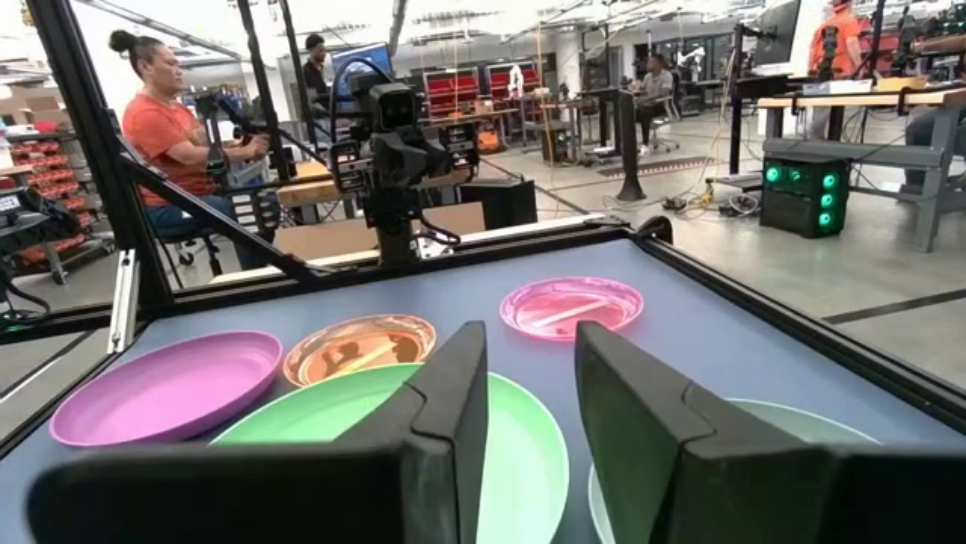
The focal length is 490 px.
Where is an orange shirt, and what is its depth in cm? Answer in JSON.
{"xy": [162, 126], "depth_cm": 216.8}
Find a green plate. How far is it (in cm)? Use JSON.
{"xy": [310, 416], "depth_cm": 39.4}
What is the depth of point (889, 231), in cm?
300.1
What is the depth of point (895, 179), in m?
3.25
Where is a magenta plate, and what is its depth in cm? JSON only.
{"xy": [186, 386], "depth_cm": 51.0}
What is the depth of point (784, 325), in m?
0.48
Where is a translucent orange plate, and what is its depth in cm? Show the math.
Position in the image: (378, 340)
Edges: (284, 362), (434, 330)
Apparent size = √((434 - 284)² + (362 - 330)²) = 153 px
True size ≈ 15.7 cm
Depth = focal length · true size / apparent size = 490 · 15.7 / 153 = 50.3 cm
